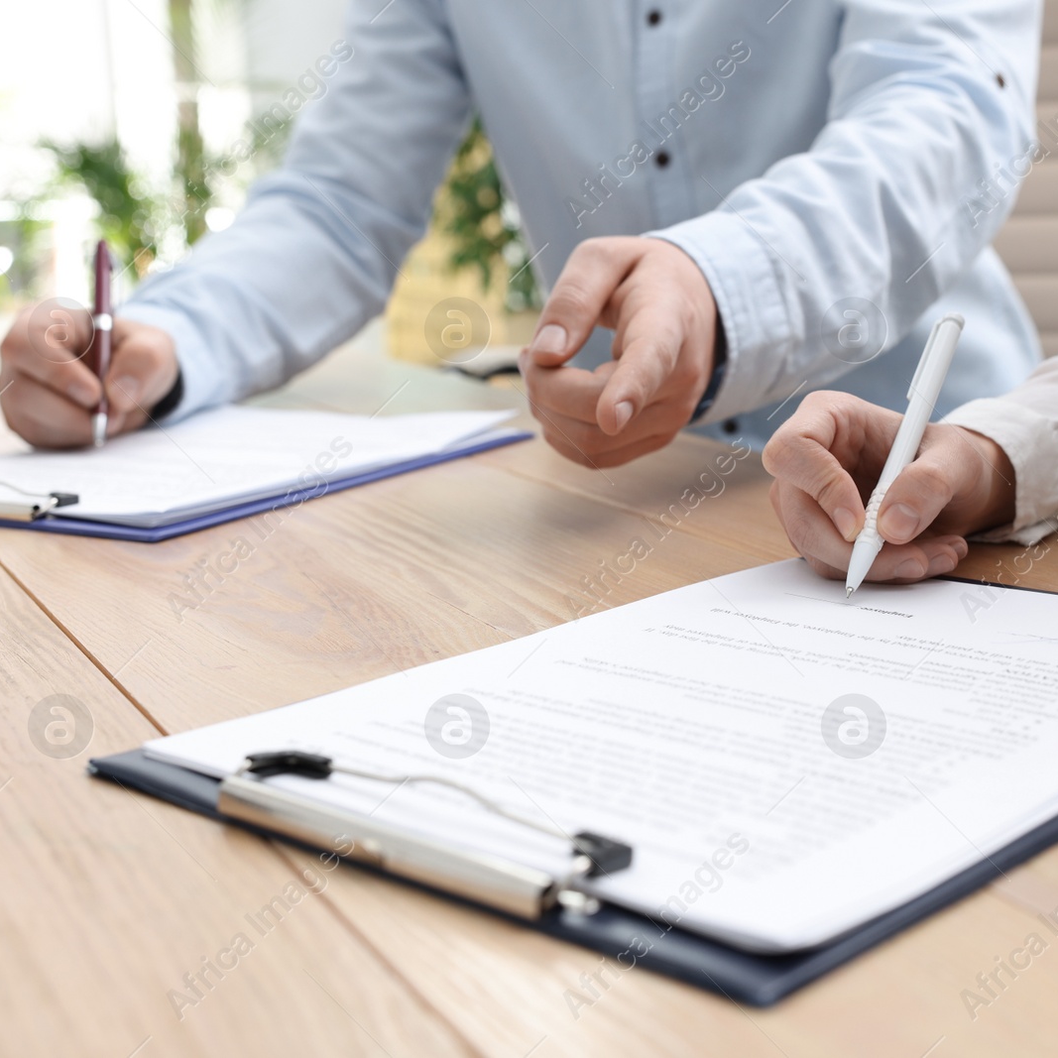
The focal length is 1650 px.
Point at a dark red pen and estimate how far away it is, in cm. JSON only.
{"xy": [101, 335], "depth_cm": 96.7}
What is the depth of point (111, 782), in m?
0.51
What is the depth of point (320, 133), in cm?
125.0
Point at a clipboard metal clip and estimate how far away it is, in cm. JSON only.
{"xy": [417, 846], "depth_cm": 45.2}
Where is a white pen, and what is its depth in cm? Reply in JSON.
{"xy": [907, 439], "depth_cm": 67.8}
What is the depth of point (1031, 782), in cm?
48.0
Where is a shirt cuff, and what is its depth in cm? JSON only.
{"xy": [738, 306], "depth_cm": 82.2}
